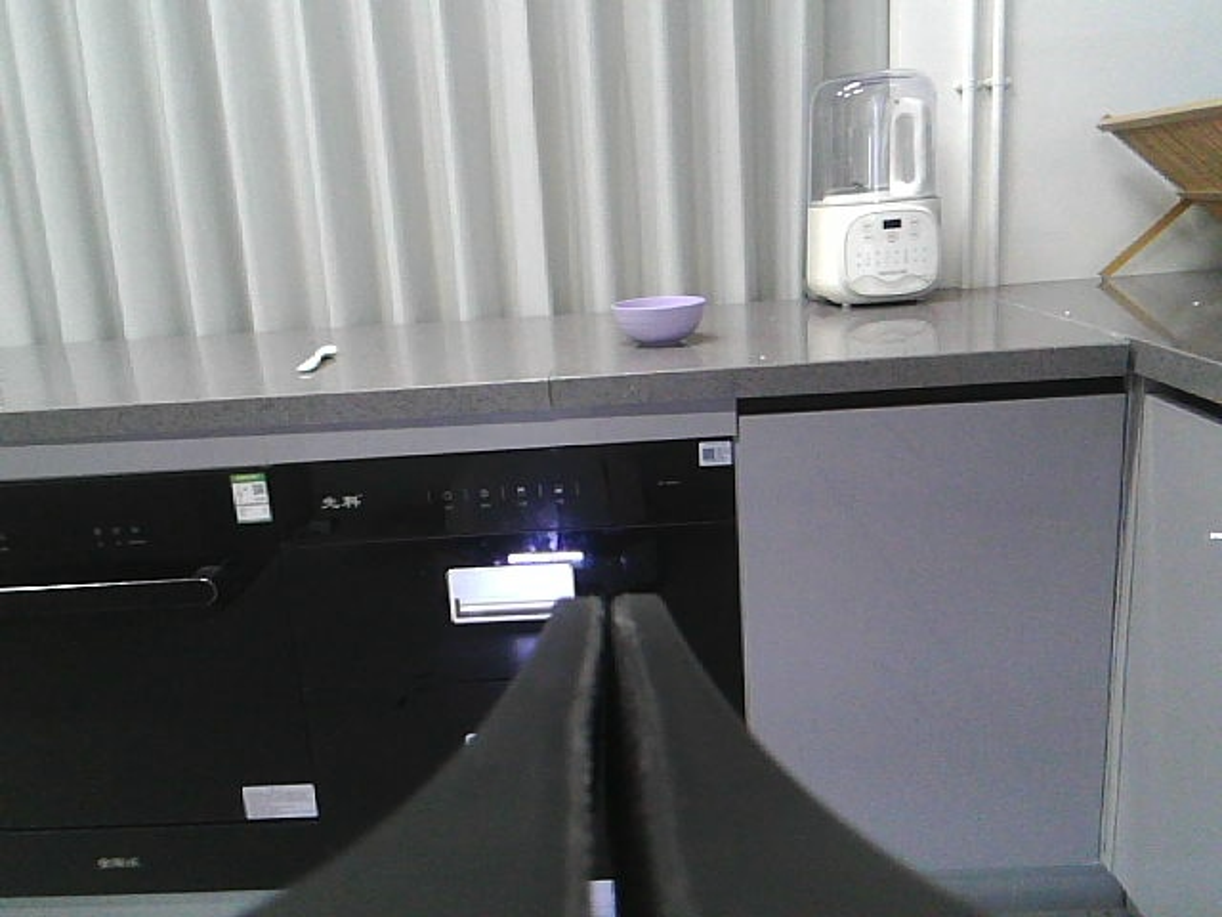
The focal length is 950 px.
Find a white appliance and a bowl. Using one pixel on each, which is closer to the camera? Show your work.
White appliance: pixel (871, 205), depth ≈ 154.3 cm
Bowl: pixel (652, 319), depth ≈ 137.3 cm
Depths: 137.3 < 154.3
Closer to the camera: bowl
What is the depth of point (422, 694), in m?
1.282
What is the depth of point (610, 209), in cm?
178.0
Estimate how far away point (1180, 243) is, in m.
1.650
